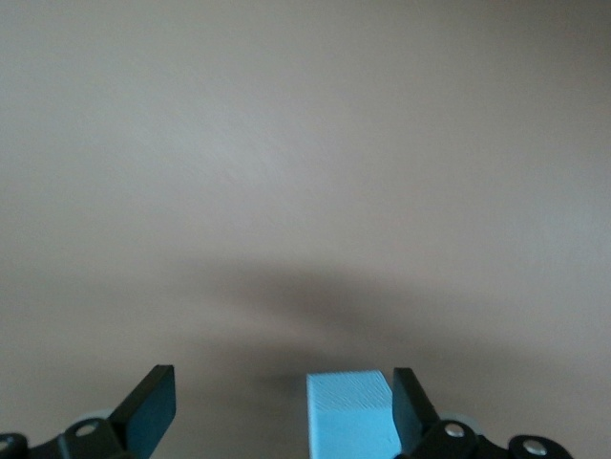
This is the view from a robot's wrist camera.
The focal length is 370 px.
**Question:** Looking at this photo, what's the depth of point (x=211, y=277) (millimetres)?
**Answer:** 291

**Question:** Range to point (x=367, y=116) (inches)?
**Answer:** 11.3

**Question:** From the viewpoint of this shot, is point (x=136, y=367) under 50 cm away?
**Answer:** yep

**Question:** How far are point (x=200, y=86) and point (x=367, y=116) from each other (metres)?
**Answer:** 0.130

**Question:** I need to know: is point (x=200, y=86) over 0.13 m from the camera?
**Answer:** yep

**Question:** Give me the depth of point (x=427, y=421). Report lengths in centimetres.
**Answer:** 11.3

